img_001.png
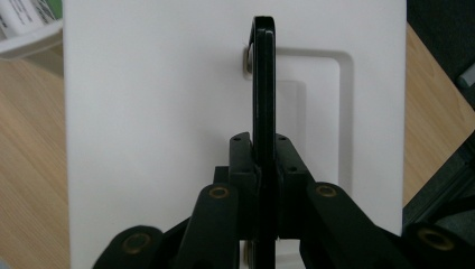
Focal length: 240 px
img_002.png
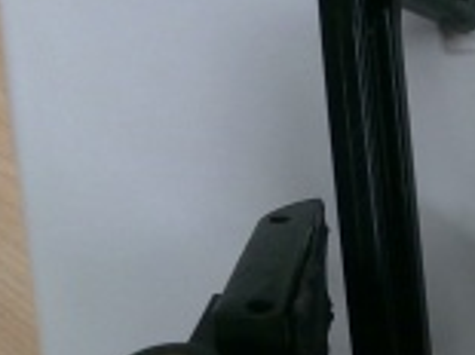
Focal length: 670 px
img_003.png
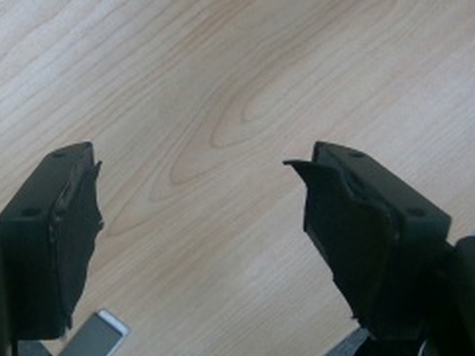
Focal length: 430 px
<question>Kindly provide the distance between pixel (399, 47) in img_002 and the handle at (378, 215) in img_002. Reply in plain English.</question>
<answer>About 1 inch, straight-line.</answer>
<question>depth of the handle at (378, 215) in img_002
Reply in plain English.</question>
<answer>About 3 inches.</answer>
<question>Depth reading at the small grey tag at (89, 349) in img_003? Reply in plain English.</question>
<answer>It's about 9 inches away.</answer>
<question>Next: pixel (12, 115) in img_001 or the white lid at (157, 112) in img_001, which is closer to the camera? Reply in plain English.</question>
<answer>Looks like the white lid at (157, 112) in img_001.</answer>
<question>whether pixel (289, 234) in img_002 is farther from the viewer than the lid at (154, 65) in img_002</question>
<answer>no</answer>
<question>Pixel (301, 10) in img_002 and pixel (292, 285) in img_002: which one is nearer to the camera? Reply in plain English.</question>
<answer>Pixel (292, 285) in img_002.</answer>
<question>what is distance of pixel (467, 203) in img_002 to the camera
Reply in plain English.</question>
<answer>Around 5 inches.</answer>
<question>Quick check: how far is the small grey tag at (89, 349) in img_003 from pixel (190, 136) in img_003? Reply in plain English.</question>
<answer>Roughly 5 inches in a straight line.</answer>
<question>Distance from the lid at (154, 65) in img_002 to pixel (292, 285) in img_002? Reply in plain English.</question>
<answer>Roughly 3 inches in a straight line.</answer>
